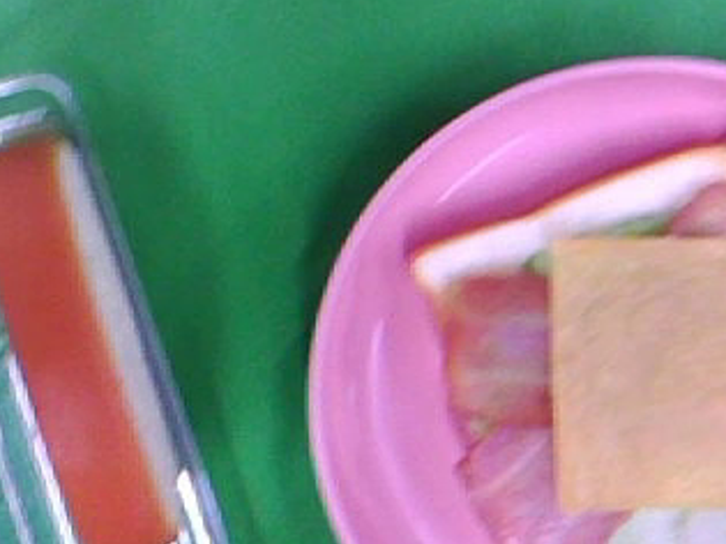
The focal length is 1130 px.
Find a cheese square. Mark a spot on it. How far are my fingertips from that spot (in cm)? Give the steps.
Where the fingertips would meet: pixel (317, 525), depth: about 12.1 cm
Cheese square: pixel (704, 351), depth: about 33.4 cm
Ahead = object depth - fingertip depth = 33.4 - 12.1 = 21.3 cm
Right of the fingertips: about 11.3 cm
Down from the fingertips: about 0.5 cm
Distance = sqrt(ahead^2 + right^2 + down^2) = sqrt(21.3^2 + 11.3^2 + 0.5^2) = 24.1 cm
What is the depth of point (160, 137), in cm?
35.9
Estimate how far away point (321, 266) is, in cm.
36.1
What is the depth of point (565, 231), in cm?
34.1
